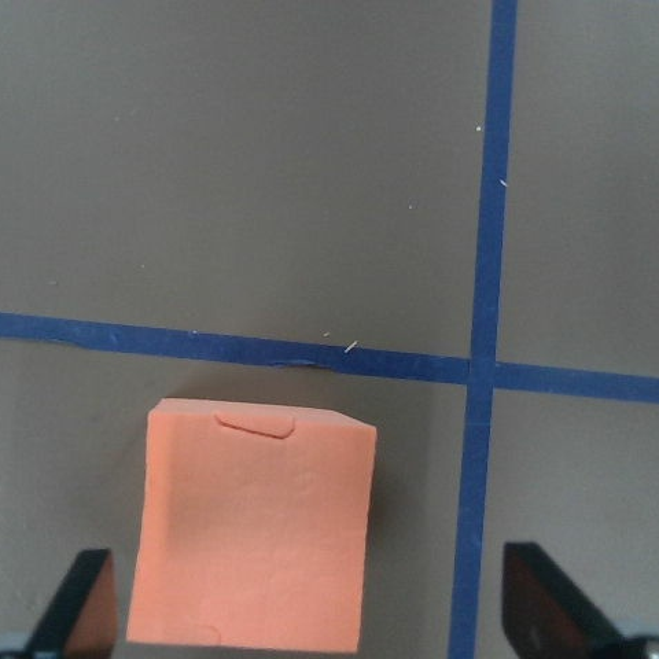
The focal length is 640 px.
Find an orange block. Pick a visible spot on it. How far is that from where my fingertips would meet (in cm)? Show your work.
Where the fingertips would meet: at (304, 561), depth ~ 16.0 cm
Orange block: at (258, 488), depth ~ 16.7 cm
Ahead = object depth - fingertip depth = 16.7 - 16.0 = 0.7 cm
Right of the fingertips ~ -1.1 cm
Down from the fingertips ~ -1.7 cm
Straight-line distance = sqrt(ahead**2 + right**2 + down**2) = sqrt(0.7**2 + (-1.1)**2 + (-1.7)**2) = 2.1 cm
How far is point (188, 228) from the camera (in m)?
0.228
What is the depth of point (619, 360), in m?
0.239
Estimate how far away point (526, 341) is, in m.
0.236
